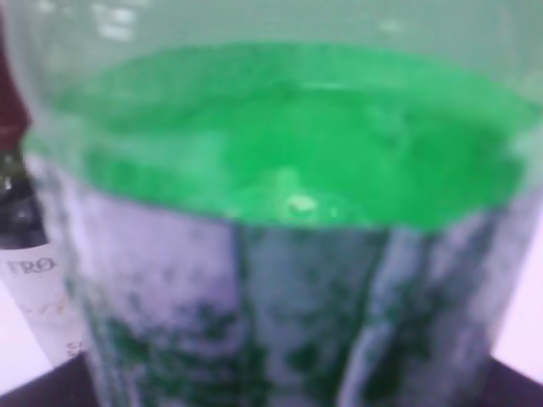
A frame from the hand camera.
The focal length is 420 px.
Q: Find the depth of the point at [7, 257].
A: Approx. 18.5 cm.
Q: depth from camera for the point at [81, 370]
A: Approx. 7.1 cm.
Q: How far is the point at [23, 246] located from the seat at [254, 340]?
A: I don't see the seat anywhere in the frame.
